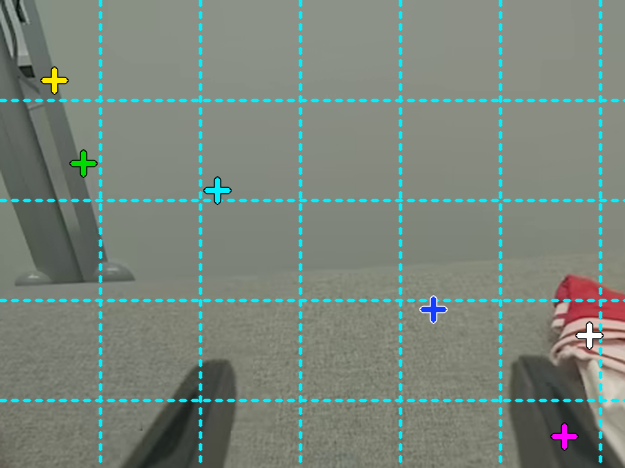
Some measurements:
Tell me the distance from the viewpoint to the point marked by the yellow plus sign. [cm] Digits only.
63.0
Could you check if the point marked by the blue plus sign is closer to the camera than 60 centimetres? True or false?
True.
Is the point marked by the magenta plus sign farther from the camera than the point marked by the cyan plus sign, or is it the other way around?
point marked by the cyan plus sign
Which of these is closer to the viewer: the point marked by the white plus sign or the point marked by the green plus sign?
point marked by the white plus sign
